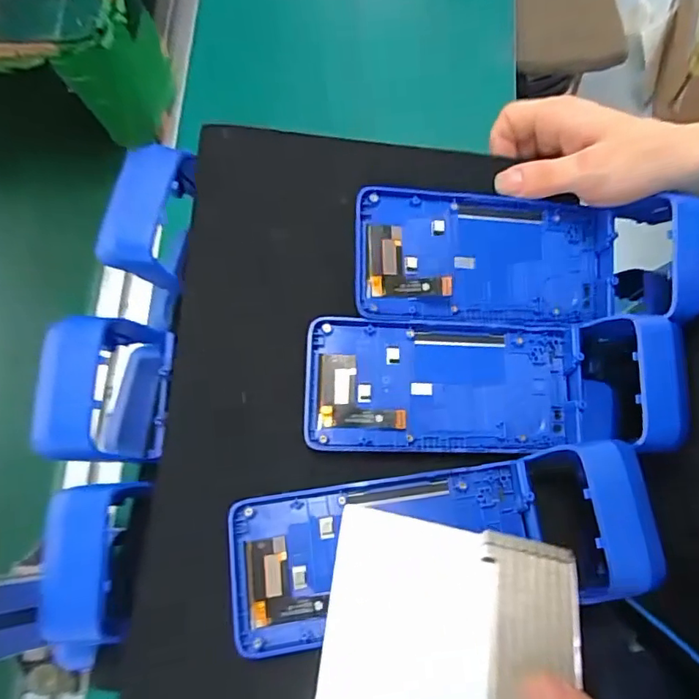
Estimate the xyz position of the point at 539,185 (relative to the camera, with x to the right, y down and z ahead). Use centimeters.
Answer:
(12.2, -10.3, 33.6)

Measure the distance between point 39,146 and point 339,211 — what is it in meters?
0.583

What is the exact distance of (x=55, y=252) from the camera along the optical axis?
90.2 cm

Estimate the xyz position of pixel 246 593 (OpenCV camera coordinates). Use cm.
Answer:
(-5.4, 13.1, 28.9)

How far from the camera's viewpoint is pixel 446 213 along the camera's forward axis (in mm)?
341

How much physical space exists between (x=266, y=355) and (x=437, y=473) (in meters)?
0.158

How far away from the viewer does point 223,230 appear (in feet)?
1.224

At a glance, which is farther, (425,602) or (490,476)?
(490,476)

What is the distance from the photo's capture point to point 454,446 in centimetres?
31.5

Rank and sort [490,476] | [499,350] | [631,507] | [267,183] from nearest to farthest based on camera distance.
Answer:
[631,507] → [490,476] → [499,350] → [267,183]

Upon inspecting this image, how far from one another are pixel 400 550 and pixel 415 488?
0.077 metres

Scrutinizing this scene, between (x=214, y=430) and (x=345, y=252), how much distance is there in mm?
151

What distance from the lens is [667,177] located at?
0.313 metres

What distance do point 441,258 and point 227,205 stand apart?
0.460ft

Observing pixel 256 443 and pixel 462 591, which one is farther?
pixel 256 443

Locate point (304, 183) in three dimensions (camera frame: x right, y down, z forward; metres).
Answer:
(-0.025, -0.106, 0.366)

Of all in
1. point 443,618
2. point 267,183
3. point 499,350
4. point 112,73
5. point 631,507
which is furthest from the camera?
point 112,73

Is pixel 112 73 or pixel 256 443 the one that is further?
pixel 112 73

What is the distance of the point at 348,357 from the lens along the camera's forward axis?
0.330 m

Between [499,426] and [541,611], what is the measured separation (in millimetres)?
115

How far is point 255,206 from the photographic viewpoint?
37.0 cm

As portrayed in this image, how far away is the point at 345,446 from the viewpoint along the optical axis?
315mm

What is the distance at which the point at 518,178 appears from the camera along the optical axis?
1.128ft
